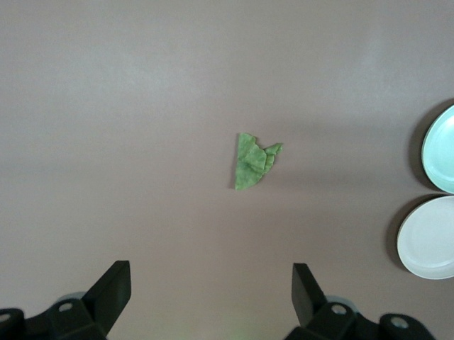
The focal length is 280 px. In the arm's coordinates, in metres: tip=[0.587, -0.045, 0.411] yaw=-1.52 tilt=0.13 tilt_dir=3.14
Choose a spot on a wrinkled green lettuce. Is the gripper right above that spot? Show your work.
Wrinkled green lettuce: at (253, 161)
Spot straight below the gripper: (225, 158)
Error right in the image ~ 0.058 m
Error up in the image ~ -0.006 m
Image right, in the arm's axes = (cos(yaw), sin(yaw)) = (cos(-1.52), sin(-1.52)) = (0.051, -0.999)
Image up, in the arm's axes = (-sin(yaw), cos(yaw)) = (0.999, 0.051)
Move = error right * image right + error up * image up = 0.058 * (0.051, -0.999) + (-0.006) * (0.999, 0.051) = (-0.003, -0.058) m
Target = tip + move = (0.587, -0.045) + (-0.003, -0.058) = (0.584, -0.103) m
Distance to move = sqrt((-0.003)**2 + (-0.058)**2) = 0.058 m
Lined up (within 0.02 m)? 0.058 >= 0.02, so no
